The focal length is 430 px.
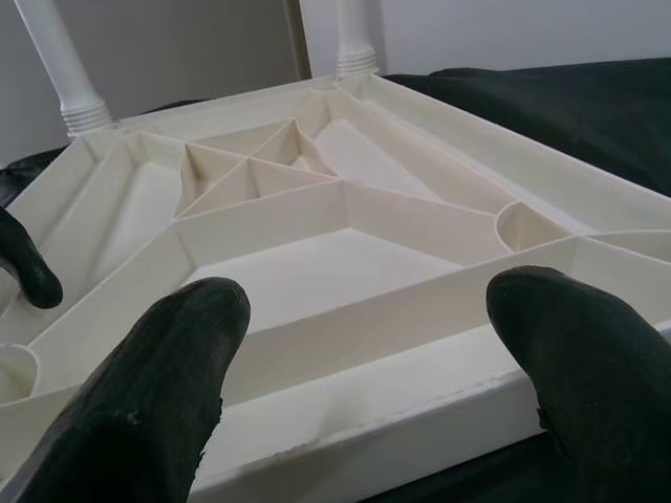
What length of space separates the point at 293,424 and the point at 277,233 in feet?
0.416

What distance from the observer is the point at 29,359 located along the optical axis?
157 millimetres

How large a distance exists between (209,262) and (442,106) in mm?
228

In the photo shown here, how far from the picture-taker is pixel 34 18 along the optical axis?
0.382 meters

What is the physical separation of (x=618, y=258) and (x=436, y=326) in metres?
0.072

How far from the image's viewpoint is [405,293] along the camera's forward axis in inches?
6.32

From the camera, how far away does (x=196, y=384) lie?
0.073 meters

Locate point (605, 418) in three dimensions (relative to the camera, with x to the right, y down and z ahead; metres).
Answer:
(0.042, 0.027, 0.066)

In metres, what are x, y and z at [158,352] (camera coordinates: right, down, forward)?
(-0.027, 0.016, 0.065)

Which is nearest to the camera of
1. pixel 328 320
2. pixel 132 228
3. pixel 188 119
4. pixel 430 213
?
pixel 328 320

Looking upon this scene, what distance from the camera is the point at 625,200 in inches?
7.87

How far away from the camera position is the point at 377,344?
17.1 cm

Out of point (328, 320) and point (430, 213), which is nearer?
point (328, 320)

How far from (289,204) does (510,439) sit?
167 mm

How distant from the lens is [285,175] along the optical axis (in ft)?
0.941

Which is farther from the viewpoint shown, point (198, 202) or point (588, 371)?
point (198, 202)

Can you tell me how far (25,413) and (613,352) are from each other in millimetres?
159

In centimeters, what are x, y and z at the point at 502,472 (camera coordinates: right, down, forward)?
(5.3, 7.2, 13.4)

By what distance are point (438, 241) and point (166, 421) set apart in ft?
0.593

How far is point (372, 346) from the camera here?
0.561ft

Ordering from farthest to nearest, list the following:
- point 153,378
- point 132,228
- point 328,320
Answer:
point 132,228
point 328,320
point 153,378

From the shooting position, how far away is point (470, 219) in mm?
203

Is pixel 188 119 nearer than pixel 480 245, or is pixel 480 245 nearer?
pixel 480 245
